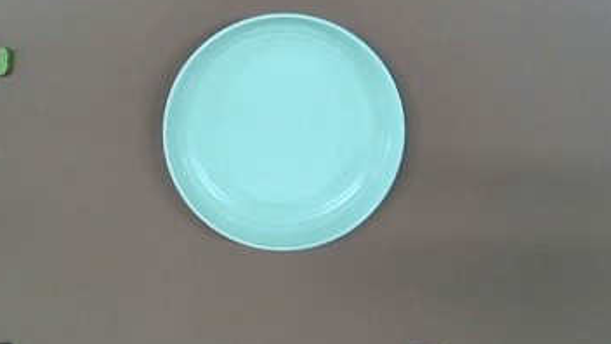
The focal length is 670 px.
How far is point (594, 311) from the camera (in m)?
0.604
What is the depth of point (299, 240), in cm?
57.6
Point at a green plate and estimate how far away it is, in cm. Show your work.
Location: (287, 134)
Edge pixels: (162, 132), (405, 132)
Apparent size = 405 - 162 = 243 px
Actual size ~ 20.0 cm
Distance = focal length * actual size / apparent size = 670 * 20.0 / 243 = 55.1 cm
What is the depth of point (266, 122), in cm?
56.9
